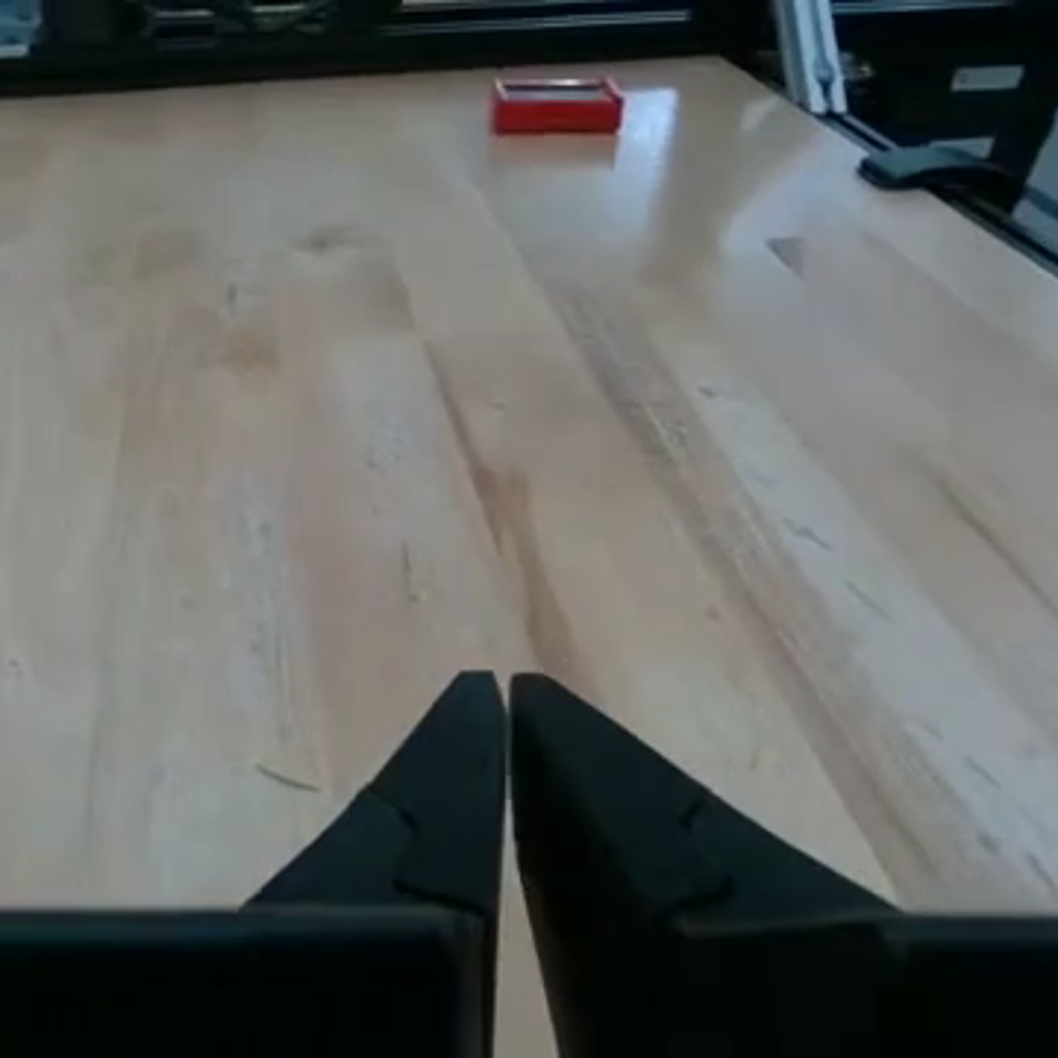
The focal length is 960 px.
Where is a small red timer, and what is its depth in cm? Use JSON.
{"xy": [574, 104], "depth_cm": 44.6}
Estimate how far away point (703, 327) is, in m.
0.311
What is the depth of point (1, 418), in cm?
27.5
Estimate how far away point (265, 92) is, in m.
0.502
